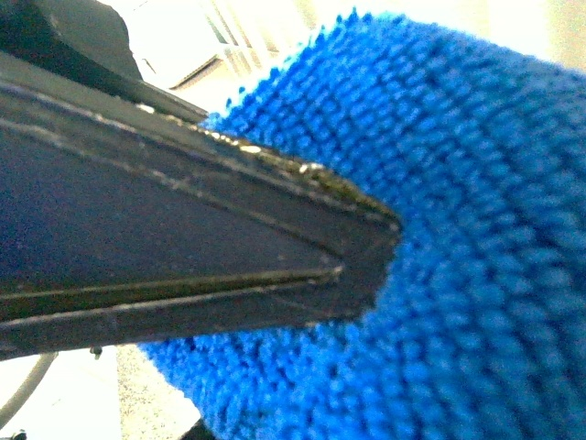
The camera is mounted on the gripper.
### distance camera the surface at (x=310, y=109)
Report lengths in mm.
71

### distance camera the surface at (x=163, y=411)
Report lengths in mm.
388

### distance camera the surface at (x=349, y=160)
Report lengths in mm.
68

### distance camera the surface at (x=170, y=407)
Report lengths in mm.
387

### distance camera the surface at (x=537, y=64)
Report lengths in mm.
68

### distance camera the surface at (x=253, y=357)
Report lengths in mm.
69

